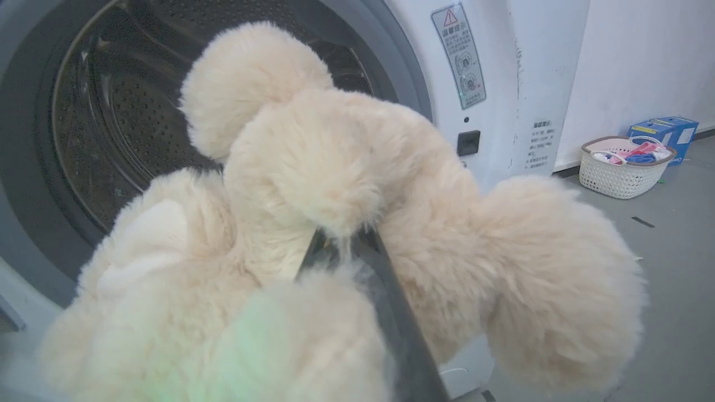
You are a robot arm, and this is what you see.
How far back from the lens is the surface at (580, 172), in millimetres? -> 1029 mm
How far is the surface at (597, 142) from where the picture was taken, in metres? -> 1.062 m
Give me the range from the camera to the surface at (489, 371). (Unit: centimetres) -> 43.9 cm
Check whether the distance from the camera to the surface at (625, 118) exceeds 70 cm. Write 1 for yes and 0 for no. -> 1
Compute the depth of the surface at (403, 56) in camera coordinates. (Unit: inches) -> 7.8 in
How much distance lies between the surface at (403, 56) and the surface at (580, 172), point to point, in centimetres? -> 119.4 cm
